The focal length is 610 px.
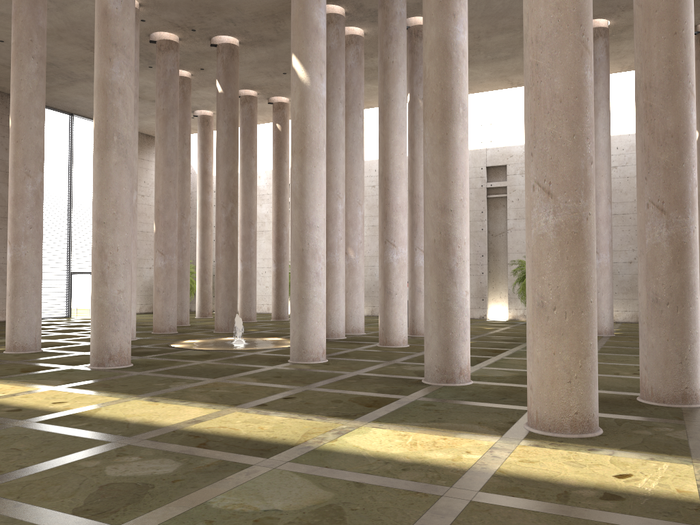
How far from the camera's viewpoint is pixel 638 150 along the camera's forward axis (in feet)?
29.5

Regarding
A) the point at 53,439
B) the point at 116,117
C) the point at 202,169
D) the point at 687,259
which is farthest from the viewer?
the point at 202,169

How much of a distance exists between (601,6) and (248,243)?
54.6 ft

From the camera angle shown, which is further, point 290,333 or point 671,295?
point 290,333

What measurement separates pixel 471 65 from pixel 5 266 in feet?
73.7

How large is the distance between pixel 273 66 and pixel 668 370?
65.9ft

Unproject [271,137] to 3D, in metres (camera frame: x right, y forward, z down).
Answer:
(-4.51, 34.91, -7.22)

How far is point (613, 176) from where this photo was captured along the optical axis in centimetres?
2667

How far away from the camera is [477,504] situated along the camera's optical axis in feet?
15.5

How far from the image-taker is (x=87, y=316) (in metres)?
31.6

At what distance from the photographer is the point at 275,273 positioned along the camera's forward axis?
93.1 feet

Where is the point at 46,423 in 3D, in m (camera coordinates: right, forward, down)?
(-3.75, 7.48, 1.99)

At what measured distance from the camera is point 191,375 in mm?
11364

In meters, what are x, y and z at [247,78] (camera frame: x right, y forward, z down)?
(-4.40, 25.91, -7.87)

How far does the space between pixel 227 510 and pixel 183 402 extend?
442 cm

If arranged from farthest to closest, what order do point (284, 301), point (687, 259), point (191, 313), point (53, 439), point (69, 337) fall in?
1. point (191, 313)
2. point (284, 301)
3. point (69, 337)
4. point (687, 259)
5. point (53, 439)

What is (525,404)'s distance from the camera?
28.4ft

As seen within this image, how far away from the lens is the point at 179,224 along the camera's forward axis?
24.8 meters

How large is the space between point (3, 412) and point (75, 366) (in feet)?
15.5

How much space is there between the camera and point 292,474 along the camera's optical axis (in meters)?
5.48

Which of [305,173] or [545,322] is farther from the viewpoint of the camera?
[305,173]

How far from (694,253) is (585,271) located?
2.78 meters
